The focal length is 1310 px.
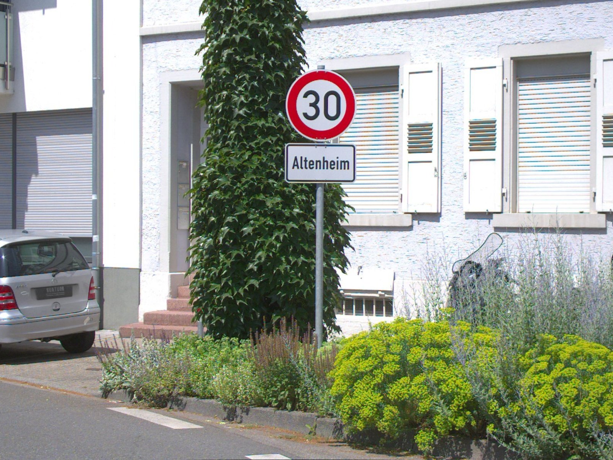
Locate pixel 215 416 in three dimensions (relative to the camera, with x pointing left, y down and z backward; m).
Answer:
(0.76, 1.55, -10.94)

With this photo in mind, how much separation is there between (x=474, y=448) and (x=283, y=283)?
3.23 metres

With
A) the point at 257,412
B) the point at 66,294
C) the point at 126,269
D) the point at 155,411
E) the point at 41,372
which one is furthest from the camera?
the point at 126,269

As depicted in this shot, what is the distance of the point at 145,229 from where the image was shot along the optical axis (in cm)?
1912

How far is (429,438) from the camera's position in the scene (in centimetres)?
891

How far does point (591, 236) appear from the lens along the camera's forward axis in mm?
15526

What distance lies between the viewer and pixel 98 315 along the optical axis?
52.8 ft

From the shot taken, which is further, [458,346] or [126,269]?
[126,269]

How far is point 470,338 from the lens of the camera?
29.0 ft

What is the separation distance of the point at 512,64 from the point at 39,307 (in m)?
6.40

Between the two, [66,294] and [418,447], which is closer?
[418,447]

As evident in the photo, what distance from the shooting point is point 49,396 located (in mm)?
12698

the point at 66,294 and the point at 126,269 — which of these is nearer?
the point at 66,294

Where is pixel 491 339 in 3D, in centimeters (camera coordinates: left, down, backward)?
(-132, 77, -936)

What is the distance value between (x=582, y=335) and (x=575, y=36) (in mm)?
7051

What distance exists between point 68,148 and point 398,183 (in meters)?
5.80

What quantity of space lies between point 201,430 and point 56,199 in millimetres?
10709

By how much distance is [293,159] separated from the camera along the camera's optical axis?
1094cm

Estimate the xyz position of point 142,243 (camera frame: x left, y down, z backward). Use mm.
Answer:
(2394, 191, -19132)

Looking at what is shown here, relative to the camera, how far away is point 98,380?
14.0 metres

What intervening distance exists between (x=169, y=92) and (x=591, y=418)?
11.8 meters

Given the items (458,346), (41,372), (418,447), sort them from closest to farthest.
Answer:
(458,346)
(418,447)
(41,372)

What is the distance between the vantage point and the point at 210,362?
11.6 m
